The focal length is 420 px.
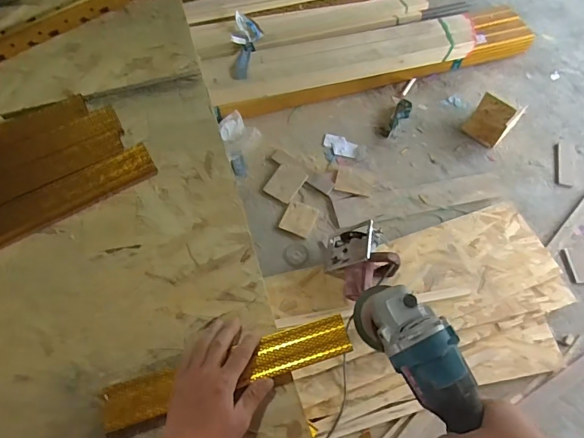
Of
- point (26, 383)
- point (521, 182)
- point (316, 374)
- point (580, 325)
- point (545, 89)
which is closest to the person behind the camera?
point (26, 383)

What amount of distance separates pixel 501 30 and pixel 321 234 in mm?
1333

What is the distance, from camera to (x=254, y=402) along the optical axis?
0.480m

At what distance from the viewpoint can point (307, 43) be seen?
1758 mm

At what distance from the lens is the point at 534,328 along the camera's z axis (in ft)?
4.455

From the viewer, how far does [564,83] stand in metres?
1.900

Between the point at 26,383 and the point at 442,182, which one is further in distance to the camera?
the point at 442,182

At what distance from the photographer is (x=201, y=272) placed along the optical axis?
581mm

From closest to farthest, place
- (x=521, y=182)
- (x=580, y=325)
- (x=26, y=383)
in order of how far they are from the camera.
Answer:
1. (x=26, y=383)
2. (x=580, y=325)
3. (x=521, y=182)

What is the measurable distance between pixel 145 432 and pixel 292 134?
1.357m

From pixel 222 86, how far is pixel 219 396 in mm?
1314

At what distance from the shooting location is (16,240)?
1.991 feet

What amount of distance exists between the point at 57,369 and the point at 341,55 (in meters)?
1.526

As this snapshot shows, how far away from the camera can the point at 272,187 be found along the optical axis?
1582 millimetres

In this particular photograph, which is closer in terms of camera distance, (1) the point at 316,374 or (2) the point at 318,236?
(1) the point at 316,374

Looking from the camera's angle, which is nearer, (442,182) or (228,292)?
(228,292)

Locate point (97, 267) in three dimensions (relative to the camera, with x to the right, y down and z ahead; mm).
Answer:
(-269, 68, 589)

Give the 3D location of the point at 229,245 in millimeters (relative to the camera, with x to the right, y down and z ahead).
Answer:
(-88, 38, 597)

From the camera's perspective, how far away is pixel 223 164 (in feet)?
2.184

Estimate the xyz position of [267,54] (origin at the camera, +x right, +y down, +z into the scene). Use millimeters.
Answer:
(-98, -646, 1666)

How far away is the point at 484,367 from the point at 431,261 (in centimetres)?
36.5

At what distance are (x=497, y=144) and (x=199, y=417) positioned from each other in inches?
64.66

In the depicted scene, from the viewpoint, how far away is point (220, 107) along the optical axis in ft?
5.299
